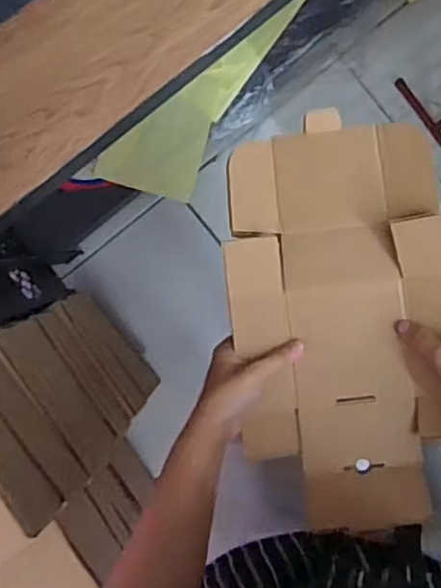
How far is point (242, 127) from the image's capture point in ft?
3.500

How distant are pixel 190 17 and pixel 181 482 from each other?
0.495 meters

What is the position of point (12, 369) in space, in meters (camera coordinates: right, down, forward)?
(-0.239, 0.085, 0.782)

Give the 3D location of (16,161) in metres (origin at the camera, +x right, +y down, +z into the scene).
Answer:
(-0.227, -0.152, 0.724)

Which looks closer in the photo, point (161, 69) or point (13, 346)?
point (161, 69)

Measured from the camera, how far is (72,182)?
3.346 feet

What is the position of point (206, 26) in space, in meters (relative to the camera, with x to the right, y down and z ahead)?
(-0.016, -0.303, 0.684)

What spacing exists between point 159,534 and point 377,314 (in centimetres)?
25.1

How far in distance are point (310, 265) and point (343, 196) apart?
79mm

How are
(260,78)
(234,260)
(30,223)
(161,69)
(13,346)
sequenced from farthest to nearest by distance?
(30,223), (260,78), (13,346), (161,69), (234,260)

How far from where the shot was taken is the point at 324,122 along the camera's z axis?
1.967 feet

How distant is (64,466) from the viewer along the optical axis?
744 mm

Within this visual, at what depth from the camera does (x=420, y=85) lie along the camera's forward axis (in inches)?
44.69

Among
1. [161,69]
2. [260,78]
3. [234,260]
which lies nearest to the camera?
[234,260]

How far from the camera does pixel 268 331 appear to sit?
0.577 metres

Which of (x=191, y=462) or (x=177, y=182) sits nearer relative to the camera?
(x=191, y=462)

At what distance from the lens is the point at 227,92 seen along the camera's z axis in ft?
3.446

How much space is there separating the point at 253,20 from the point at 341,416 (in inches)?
17.39

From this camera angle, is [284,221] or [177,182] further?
[177,182]

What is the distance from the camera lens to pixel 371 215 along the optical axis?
1.877 feet

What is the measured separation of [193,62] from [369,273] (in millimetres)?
329

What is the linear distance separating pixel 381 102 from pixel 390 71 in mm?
61

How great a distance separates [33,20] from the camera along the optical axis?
0.744 meters
